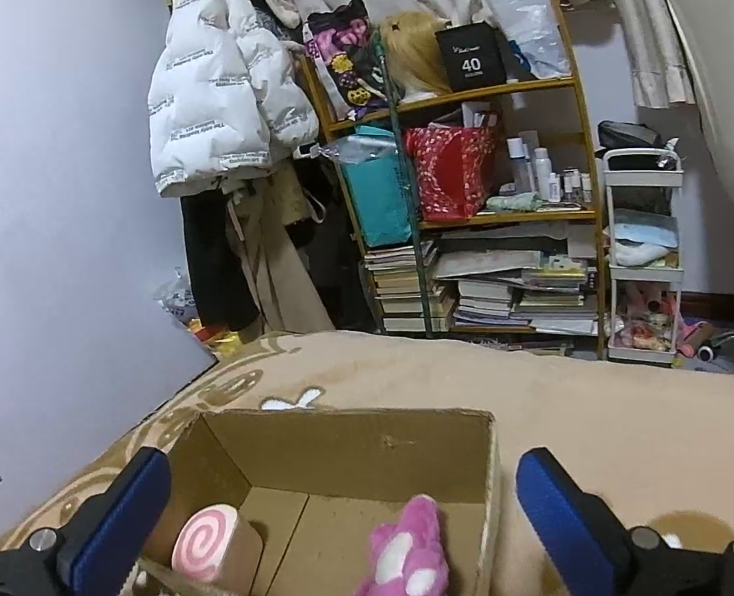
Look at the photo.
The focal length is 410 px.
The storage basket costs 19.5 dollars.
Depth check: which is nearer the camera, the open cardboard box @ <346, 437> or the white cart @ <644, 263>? The open cardboard box.
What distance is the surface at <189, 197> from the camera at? About 1093 millimetres.
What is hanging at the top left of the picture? A white puffer jacket
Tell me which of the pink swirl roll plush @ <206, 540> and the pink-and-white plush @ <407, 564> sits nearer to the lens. The pink-and-white plush is in front.
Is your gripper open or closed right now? My gripper is open, with its two jaws spread wide apart.
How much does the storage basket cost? The storage basket costs 19.5 dollars.
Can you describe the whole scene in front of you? I'm looking at an indoor room with a soft beige patterned blanket spread out in front of me and a cardboard box holding soft-looking pink items on it. Behind it are a crowded wooden shelf, clothes hanging on the left and a slim rolling cart on the right.
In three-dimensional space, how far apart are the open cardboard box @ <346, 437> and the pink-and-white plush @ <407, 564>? Looks like 105 millimetres.
